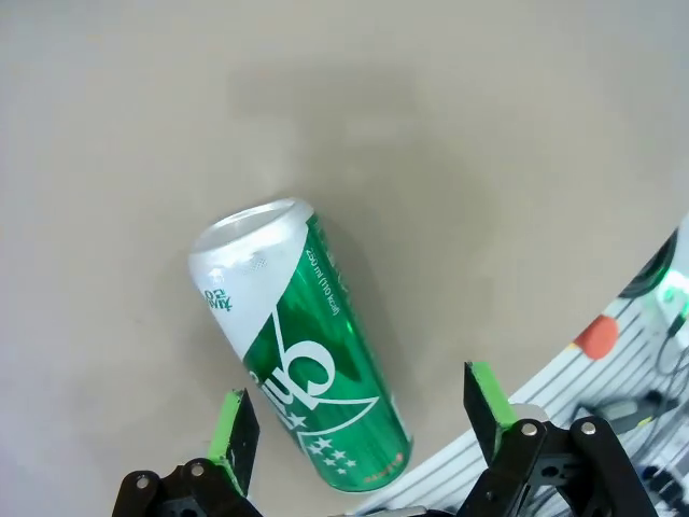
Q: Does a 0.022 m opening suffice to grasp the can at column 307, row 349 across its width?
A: nope
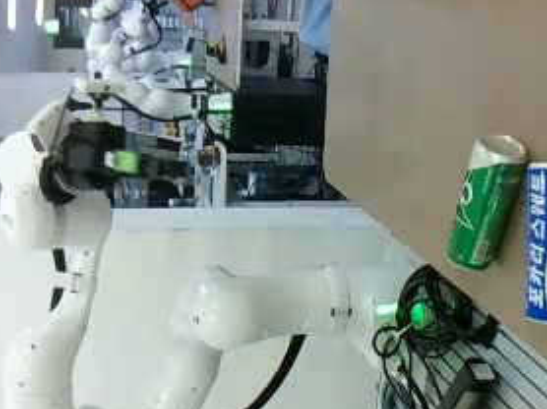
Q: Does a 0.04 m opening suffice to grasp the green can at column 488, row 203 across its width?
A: nope
